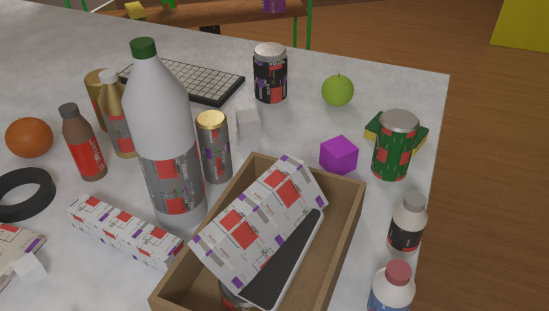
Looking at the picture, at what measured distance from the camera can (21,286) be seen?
2.005 ft

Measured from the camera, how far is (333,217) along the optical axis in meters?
0.70

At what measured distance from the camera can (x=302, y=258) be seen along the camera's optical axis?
1.758 ft

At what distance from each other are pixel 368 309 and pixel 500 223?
3.654 feet

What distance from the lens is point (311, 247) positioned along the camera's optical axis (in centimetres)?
65.2

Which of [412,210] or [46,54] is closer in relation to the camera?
[412,210]

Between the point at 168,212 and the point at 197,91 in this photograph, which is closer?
the point at 168,212

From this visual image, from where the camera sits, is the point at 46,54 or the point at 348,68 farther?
the point at 46,54

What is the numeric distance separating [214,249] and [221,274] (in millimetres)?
40

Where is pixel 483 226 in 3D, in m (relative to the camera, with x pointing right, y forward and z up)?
(0.723, 1.446, -0.246)

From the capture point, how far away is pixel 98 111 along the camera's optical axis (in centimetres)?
84.4

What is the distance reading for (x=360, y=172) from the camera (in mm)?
782

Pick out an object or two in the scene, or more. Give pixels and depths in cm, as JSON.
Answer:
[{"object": "bottle", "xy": [82, 143], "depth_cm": 71.7}, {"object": "jar", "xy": [270, 72], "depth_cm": 89.6}]

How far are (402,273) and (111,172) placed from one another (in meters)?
0.56

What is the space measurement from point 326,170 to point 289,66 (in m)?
0.40

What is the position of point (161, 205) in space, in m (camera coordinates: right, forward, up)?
(-0.176, 0.649, -0.078)

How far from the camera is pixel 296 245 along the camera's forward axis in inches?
21.49

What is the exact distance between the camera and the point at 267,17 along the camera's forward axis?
1591 millimetres
